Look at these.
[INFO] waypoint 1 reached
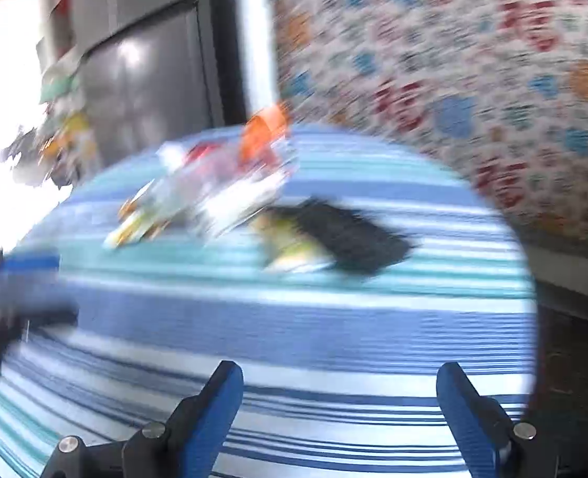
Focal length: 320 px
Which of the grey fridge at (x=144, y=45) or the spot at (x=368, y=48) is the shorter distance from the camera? The spot at (x=368, y=48).
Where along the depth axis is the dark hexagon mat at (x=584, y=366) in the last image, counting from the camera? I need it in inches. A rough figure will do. 19 inches.
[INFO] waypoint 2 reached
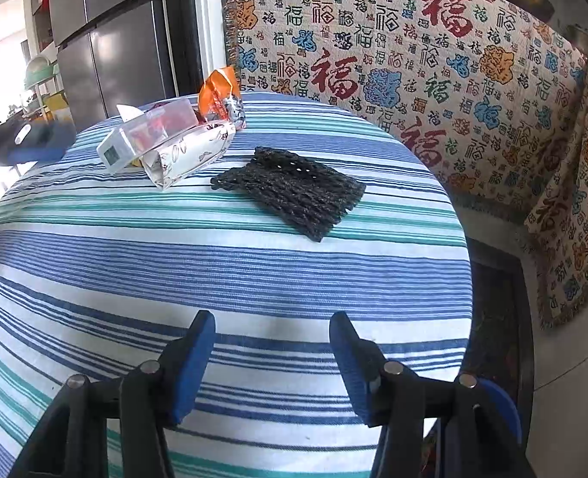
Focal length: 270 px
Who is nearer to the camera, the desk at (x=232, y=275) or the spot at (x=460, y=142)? The desk at (x=232, y=275).
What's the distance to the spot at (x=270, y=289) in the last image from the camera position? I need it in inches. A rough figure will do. 6 inches.
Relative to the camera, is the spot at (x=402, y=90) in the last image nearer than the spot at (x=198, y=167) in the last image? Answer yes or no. No.
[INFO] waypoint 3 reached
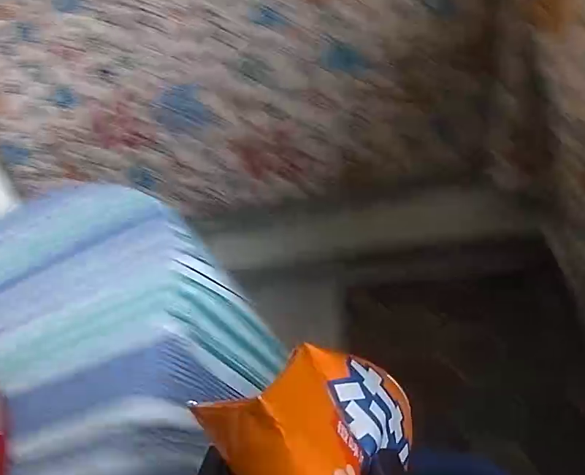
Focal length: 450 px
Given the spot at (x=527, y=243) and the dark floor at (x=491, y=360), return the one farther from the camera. The spot at (x=527, y=243).
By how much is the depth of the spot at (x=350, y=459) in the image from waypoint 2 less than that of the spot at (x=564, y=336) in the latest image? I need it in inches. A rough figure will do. 23 inches.
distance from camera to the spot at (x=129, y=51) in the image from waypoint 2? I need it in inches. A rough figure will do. 22 inches.
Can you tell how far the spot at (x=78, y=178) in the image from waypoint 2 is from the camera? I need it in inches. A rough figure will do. 9 inches.
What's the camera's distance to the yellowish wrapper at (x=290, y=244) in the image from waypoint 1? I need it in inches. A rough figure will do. 11 inches.
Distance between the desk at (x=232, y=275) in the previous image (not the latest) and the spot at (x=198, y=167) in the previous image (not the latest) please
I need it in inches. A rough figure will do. 5 inches.
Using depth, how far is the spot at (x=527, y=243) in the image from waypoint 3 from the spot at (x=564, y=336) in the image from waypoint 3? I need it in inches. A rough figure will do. 8 inches.
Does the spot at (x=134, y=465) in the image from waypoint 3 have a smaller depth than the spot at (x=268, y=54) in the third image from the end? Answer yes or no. Yes.
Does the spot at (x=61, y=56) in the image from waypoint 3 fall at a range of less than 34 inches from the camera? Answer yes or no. Yes.
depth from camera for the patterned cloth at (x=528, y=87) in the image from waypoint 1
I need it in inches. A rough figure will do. 17 inches.
